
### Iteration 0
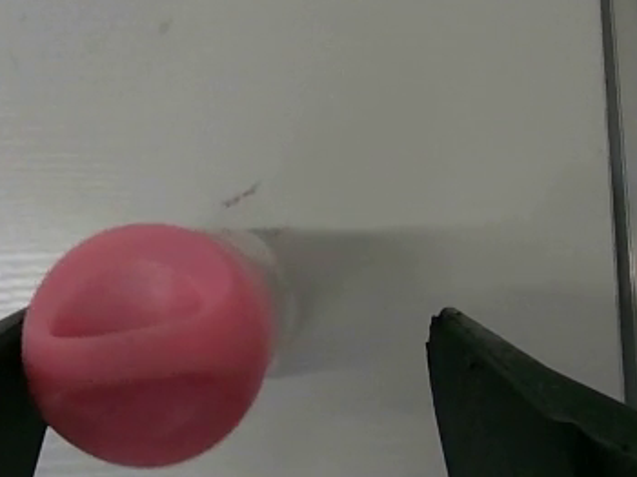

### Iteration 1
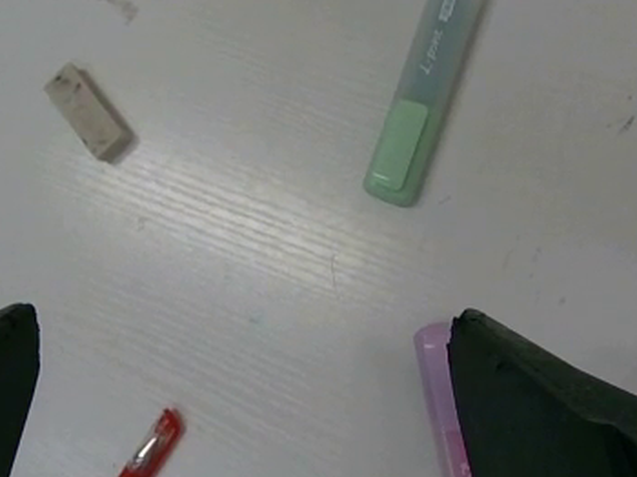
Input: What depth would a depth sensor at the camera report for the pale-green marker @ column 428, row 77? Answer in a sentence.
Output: I'd say 12.6 inches.
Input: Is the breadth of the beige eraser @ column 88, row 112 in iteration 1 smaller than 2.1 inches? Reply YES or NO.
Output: YES
